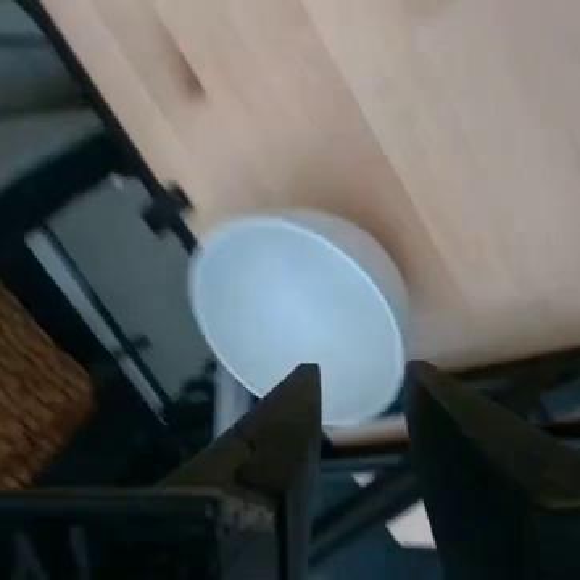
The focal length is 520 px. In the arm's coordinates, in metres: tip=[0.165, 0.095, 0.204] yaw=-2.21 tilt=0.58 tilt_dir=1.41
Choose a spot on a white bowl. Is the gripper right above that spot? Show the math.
White bowl: at (297, 314)
Spot straight below the gripper: (549, 121)
Gap right in the image ≈ -0.126 m
Gap up in the image ≈ -0.144 m
Image right, in the arm's axes = (cos(yaw), sin(yaw)) = (cos(-2.21), sin(-2.21)) = (-0.597, -0.803)
Image up, in the arm's axes = (-sin(yaw), cos(yaw)) = (0.803, -0.597)
Move = gap right × image right + gap up × image up = -0.126 × (-0.597, -0.803) + (-0.144) × (0.803, -0.597) = (-0.040, 0.187) m
Target = tip + move = (0.165, 0.095) + (-0.040, 0.187) = (0.125, 0.282) m
Length of the move = √((-0.040)² + 0.187²) = 0.191 m
Lined up (within 0.02 m)? 0.191 ≥ 0.02, so no
